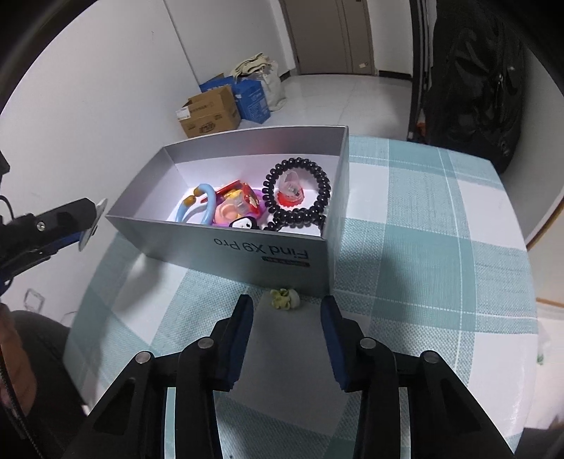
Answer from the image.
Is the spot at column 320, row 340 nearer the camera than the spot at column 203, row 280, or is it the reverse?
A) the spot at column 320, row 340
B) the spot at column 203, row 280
A) the spot at column 320, row 340
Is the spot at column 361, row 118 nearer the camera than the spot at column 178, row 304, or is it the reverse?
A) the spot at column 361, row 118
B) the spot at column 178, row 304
B) the spot at column 178, row 304
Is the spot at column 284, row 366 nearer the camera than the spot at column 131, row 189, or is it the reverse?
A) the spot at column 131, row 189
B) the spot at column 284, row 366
B) the spot at column 284, row 366
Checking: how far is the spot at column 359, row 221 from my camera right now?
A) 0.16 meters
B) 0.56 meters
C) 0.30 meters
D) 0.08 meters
A) 0.16 meters
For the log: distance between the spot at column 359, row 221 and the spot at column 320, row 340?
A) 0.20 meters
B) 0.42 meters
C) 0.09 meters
C) 0.09 meters
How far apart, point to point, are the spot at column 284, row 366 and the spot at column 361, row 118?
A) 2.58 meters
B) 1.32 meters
B) 1.32 meters
